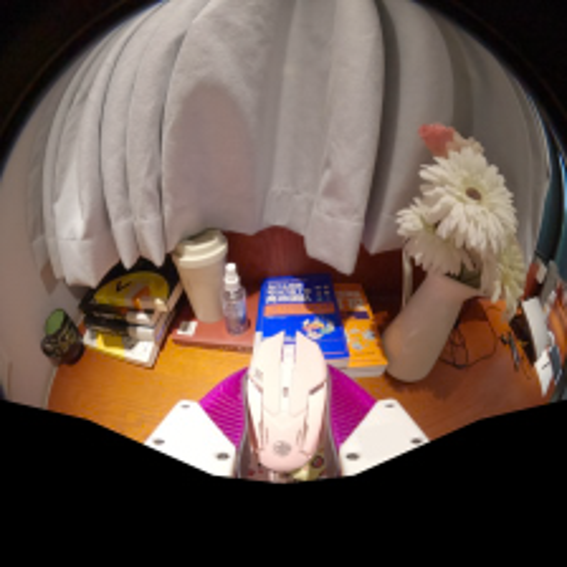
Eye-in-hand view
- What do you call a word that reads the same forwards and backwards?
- It is called a palindrome.
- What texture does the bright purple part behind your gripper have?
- It is covered in fine, closely spaced ridges.
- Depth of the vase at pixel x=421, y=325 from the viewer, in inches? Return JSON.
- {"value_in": 11}
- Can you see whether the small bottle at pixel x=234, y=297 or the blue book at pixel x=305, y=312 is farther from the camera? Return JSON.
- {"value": "blue book"}
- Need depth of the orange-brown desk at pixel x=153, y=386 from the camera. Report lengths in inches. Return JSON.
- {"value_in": 12}
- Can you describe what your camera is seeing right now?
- I see a wooden desk with a pale computer mouse in front of me, books, a lidded cup, a small clear bottle and a vase of flowers, with a grey curtain hanging behind.
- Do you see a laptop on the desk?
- No, there is no laptop in view.
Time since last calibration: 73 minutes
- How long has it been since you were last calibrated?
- 73 minutes.
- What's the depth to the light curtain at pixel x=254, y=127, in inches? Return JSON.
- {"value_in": 9}
